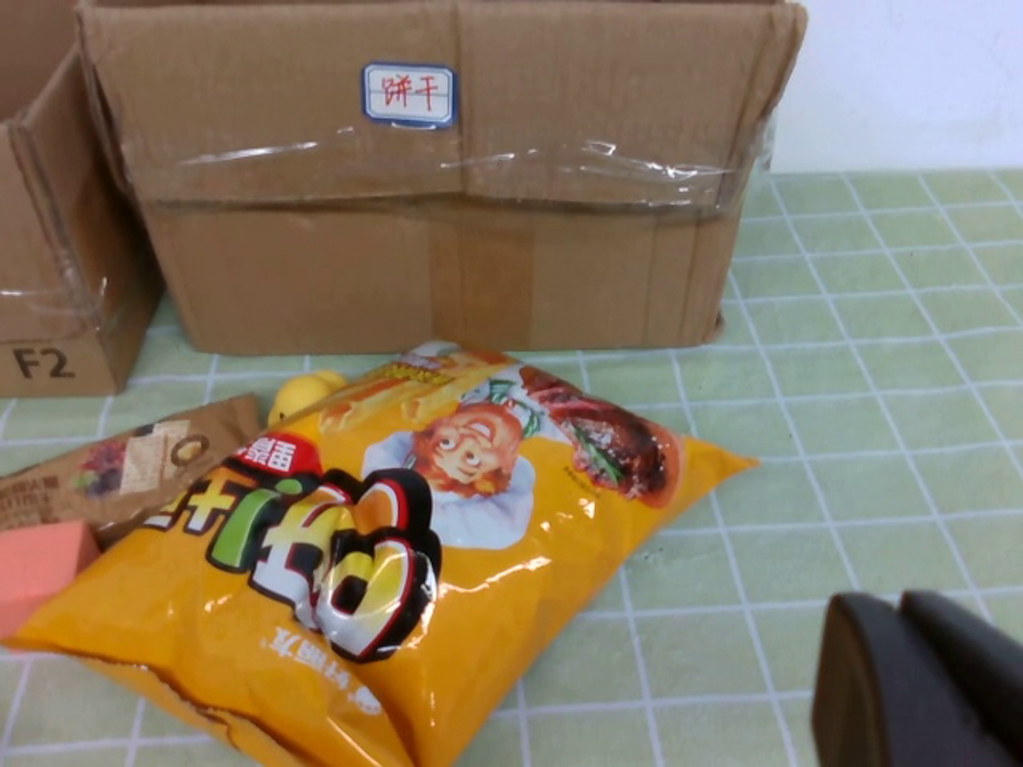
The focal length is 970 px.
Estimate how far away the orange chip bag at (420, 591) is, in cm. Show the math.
True span ≈ 12.9 cm
Edges: (265, 435), (512, 683)
Span in pixels = √((512 − 265)² + (683 − 435)²) = 350 px
Distance from the camera = focal length × true span / span in pixels = 970 × 12.9 / 350 = 35.8 cm
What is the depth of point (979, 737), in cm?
8.5
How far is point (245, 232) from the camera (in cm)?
45.9
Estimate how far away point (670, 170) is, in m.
0.433
